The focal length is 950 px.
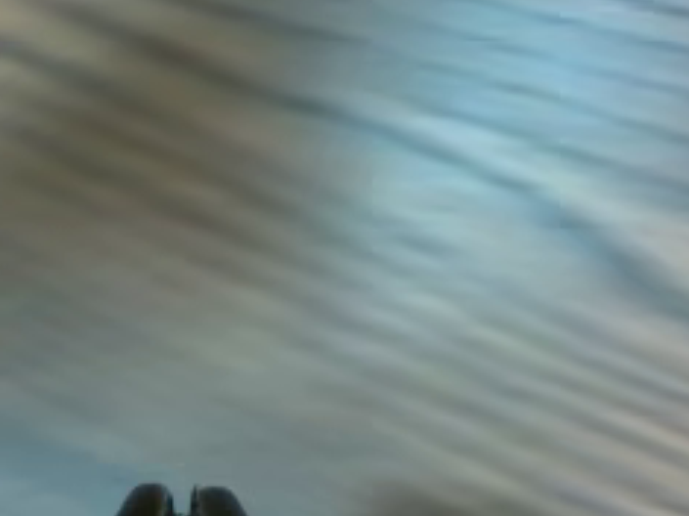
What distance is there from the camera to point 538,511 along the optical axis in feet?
0.532

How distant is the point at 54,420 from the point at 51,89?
54 millimetres

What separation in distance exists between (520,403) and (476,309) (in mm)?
17

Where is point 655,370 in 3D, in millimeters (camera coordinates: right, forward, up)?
(48, 161, -17)

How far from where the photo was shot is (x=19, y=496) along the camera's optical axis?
0.504 ft

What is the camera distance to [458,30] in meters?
0.152

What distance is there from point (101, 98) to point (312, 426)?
0.063 meters

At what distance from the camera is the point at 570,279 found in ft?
0.519

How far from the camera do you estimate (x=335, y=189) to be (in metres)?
0.153

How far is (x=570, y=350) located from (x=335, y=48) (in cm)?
6.0

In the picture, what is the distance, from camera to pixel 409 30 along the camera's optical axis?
151mm

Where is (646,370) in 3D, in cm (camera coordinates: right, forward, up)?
(4.6, 16.1, -1.7)

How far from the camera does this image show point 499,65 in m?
0.153

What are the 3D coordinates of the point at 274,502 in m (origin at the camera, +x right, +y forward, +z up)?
(-0.012, 0.158, -0.040)

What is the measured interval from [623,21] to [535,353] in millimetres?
53

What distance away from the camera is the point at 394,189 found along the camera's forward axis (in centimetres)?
15.4

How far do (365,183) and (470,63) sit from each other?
2.5 cm

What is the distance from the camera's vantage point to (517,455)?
0.161 meters
